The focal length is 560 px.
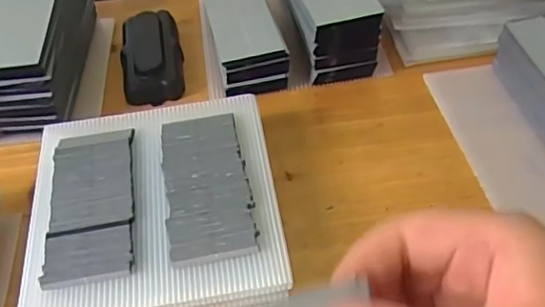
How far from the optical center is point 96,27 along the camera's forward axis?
1.802ft

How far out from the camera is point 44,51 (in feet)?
1.368

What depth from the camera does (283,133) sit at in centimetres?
43.7

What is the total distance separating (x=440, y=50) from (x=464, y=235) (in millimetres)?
336

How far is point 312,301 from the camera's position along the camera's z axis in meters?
0.164

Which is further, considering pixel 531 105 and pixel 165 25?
pixel 165 25

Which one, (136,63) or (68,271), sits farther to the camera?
(136,63)

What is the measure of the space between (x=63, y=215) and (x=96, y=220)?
0.023 metres

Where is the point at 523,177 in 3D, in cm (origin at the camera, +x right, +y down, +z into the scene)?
(17.6, 1.7, 39.3)

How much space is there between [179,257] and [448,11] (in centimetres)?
30.4

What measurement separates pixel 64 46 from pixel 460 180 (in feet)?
1.075

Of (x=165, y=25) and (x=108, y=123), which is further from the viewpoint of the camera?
(x=165, y=25)

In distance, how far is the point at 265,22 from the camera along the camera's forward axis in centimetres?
46.2

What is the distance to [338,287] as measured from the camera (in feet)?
0.542

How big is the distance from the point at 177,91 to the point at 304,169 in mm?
138

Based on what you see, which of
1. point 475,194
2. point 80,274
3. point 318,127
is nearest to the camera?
point 80,274

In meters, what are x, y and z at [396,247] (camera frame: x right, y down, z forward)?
(0.039, 0.029, 0.175)

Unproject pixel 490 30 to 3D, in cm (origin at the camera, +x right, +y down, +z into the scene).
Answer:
(18.6, -10.6, 47.9)

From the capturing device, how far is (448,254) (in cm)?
17.2

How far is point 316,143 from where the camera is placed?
43.0cm

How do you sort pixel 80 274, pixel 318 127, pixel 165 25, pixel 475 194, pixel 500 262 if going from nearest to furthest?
pixel 500 262, pixel 80 274, pixel 475 194, pixel 318 127, pixel 165 25

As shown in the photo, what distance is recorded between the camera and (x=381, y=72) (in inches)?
18.83

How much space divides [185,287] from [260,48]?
0.674 feet
